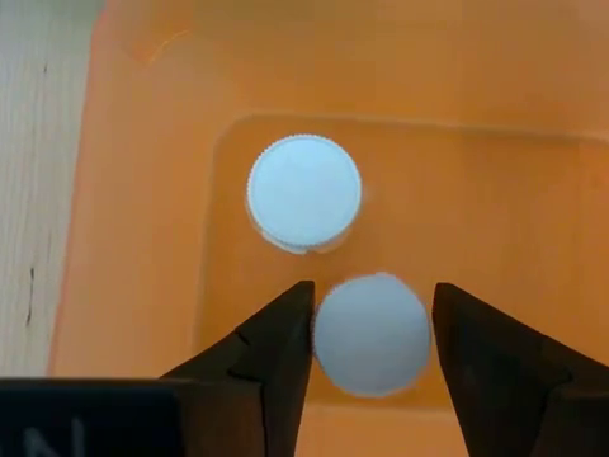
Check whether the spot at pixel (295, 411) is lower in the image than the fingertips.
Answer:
Yes.
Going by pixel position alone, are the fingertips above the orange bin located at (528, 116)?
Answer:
No.
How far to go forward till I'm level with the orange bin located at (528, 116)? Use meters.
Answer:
About 0.061 meters.
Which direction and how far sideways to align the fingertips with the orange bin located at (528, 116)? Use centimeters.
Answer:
Roughly 6.0 centimeters to the right for the orange bin located at (528, 116).
